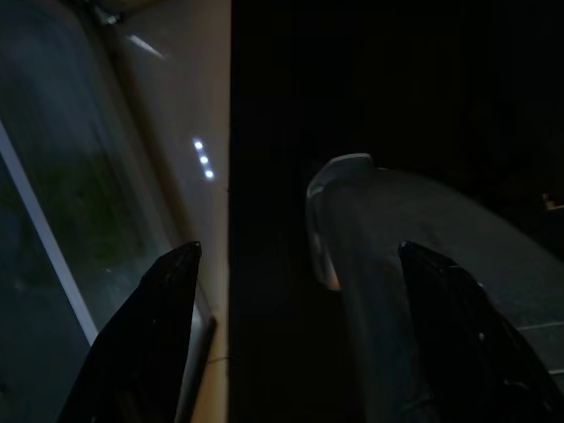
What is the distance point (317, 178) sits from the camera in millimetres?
312

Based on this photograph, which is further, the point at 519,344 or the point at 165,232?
the point at 165,232

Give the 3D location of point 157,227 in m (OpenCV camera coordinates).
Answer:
(-0.167, 0.021, 0.527)

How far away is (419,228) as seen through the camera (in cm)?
15.8

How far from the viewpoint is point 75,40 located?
1.473ft

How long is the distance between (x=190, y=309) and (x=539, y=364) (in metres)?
0.076

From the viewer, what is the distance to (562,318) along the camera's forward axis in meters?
0.117

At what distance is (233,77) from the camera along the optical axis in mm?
536

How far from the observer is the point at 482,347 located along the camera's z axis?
7.2 centimetres

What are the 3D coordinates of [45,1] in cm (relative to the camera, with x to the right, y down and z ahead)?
(-26.5, -23.6, 43.1)

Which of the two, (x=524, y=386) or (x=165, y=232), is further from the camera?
(x=165, y=232)

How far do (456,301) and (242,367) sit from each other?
640 mm

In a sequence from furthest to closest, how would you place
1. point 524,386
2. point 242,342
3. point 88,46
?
point 242,342 → point 88,46 → point 524,386

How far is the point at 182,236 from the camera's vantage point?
0.581 m

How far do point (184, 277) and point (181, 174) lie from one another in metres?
0.484

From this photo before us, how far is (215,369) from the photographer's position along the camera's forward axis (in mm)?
658

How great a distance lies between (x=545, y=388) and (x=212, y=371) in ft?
2.150

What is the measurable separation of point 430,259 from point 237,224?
507 millimetres

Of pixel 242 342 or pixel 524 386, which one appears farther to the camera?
pixel 242 342

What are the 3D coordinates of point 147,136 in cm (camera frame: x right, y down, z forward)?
(-18.3, -10.3, 53.5)

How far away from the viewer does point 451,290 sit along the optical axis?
0.084 meters

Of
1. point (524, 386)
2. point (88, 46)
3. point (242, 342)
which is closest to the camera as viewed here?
point (524, 386)
